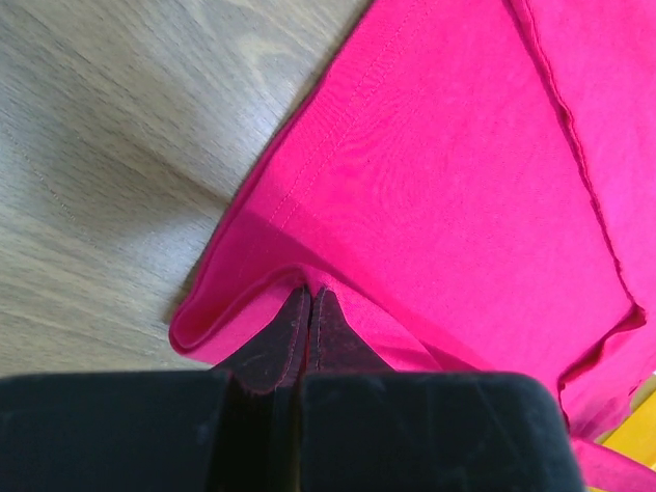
Find the distance between point (466, 44) and the camera. In cm, please.
Maybe 17 centimeters.
is point (179, 301) behind point (15, 29) depth-wise
Yes.
Does the camera see point (626, 430) at a greater distance than point (567, 71)?
Yes.
Camera-to-point (92, 269) range, in cm?
I'd estimate 15 centimeters.
What's the depth of point (50, 106) in this frame, in cm?
Approximately 12 centimeters.
What is the Euclidean distance between point (15, 29) and point (466, 44), in cm?
Estimated: 16 centimeters.
